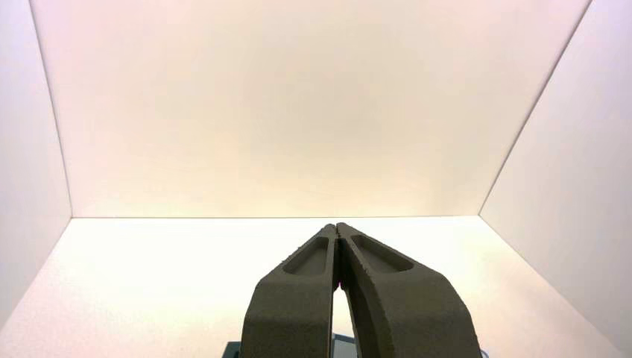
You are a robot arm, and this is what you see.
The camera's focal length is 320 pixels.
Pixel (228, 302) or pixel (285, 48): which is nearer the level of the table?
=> pixel (228, 302)
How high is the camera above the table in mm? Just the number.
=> 516
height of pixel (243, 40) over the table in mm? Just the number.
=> 415
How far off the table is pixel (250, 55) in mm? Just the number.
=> 390
